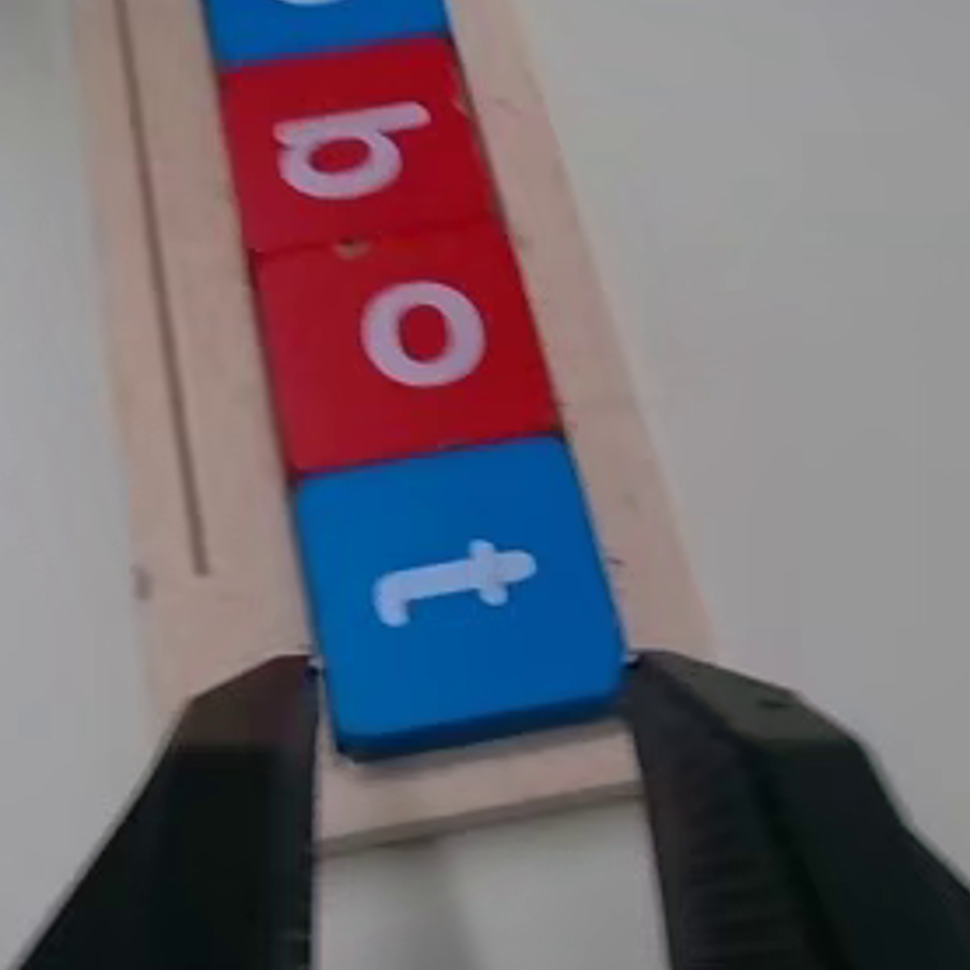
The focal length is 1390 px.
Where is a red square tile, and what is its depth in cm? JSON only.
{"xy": [404, 344], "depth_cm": 16.2}
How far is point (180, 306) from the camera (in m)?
0.171
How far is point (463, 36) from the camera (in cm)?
18.5
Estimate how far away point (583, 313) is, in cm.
16.7
